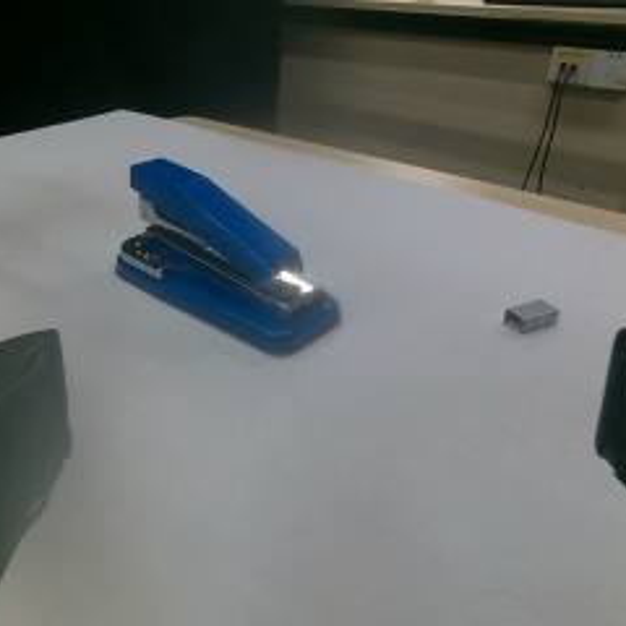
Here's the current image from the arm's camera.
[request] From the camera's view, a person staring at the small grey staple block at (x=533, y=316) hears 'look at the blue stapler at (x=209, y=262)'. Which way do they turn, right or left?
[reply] left
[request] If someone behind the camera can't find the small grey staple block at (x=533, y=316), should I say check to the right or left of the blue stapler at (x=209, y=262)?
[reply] right
